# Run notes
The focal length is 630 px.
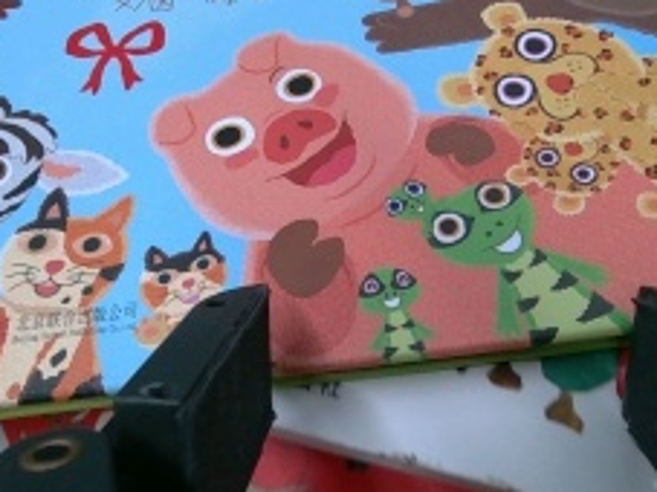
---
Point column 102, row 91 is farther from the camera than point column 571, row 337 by 0.05 meters.
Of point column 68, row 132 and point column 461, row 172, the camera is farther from point column 68, row 132.
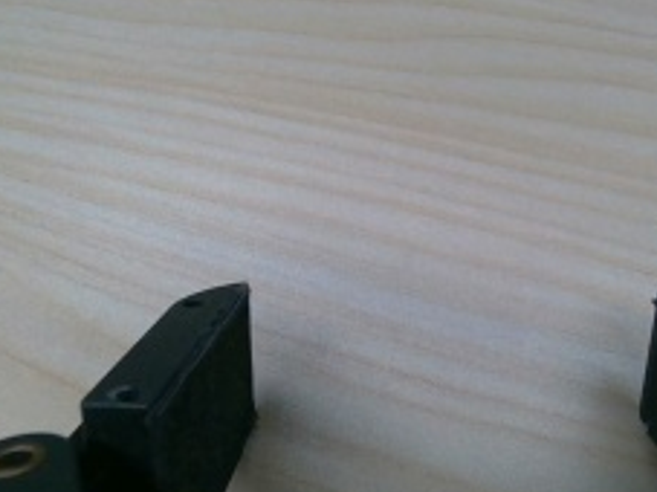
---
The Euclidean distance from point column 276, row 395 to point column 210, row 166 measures 0.05 meters.
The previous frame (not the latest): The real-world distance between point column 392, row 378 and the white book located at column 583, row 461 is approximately 0.04 meters.
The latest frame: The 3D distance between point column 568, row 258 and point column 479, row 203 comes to 0.02 meters.
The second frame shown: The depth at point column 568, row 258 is 0.12 meters.
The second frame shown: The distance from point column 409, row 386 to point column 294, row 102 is 0.07 meters.
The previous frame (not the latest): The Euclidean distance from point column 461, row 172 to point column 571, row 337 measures 0.04 meters.
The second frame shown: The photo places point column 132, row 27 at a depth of 0.16 meters.
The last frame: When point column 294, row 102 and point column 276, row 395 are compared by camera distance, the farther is point column 294, row 102.
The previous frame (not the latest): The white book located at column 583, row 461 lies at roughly 0.10 meters from the camera.
